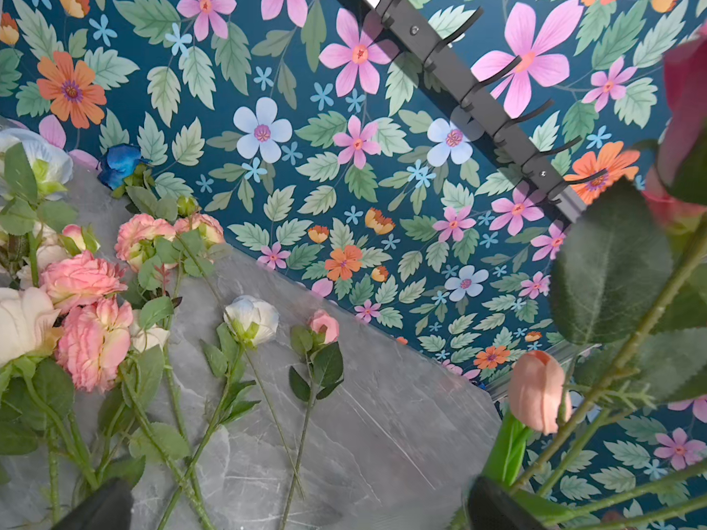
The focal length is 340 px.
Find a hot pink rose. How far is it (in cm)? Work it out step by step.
Location: (80, 279)
Endpoints: (73, 257), (91, 303)
Apparent size = sqrt((91 - 73)^2 + (303 - 257)^2) = 49 px
Physical size: about 4.1 cm
Depth = focal length * physical size / apparent size = 340 * 4.1 / 49 = 28.4 cm
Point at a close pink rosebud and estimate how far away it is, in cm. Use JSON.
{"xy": [538, 373], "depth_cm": 20.0}
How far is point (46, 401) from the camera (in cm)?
26.5
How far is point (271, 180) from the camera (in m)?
0.562
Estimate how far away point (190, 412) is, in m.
0.377
